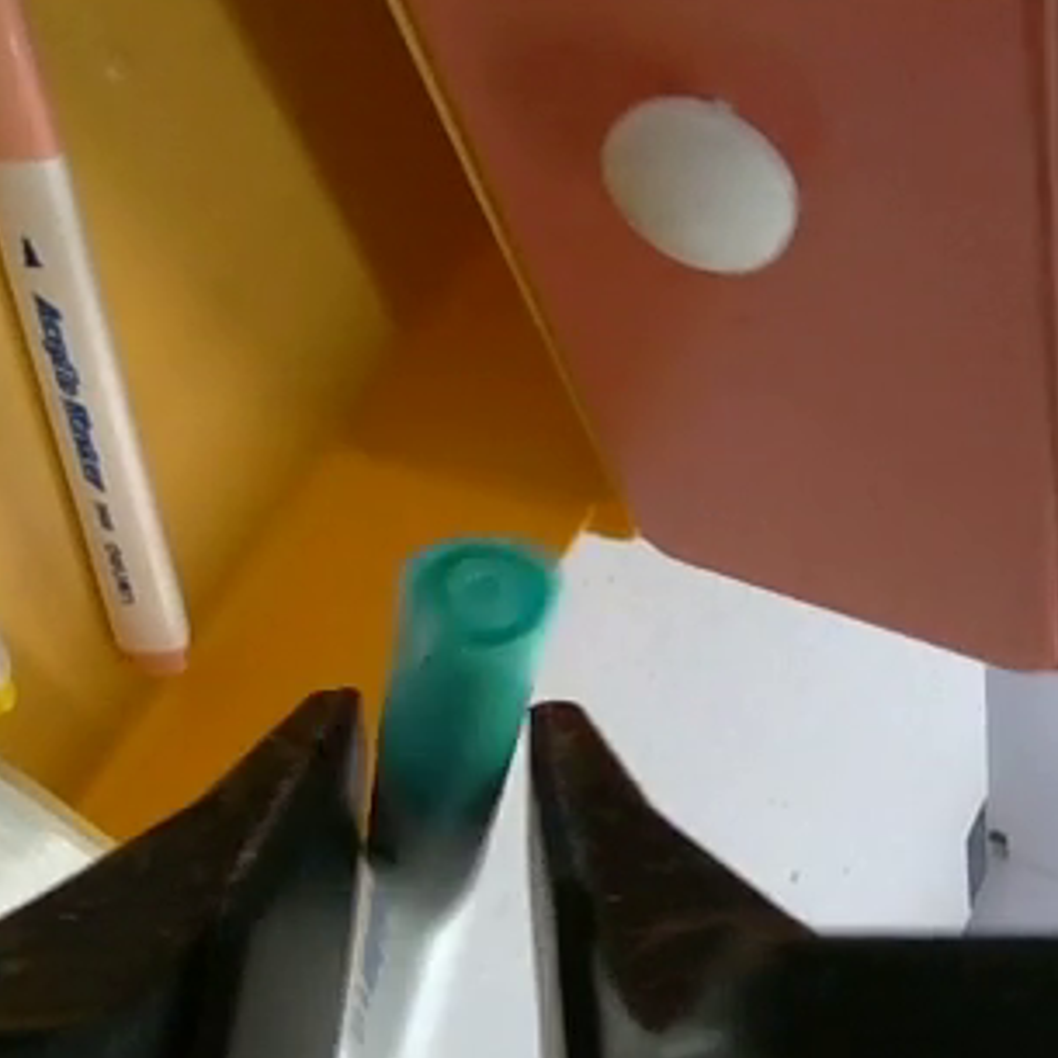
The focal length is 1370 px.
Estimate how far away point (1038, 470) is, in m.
0.16
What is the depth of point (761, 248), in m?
0.14
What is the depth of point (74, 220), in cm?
19.7
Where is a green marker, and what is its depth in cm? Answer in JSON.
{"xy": [473, 594], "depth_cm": 11.7}
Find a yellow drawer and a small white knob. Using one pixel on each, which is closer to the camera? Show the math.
Yellow drawer: at (345, 376), depth ≈ 26.7 cm
Small white knob: at (698, 178), depth ≈ 13.8 cm
Comparison: 13.8 < 26.7
Answer: small white knob
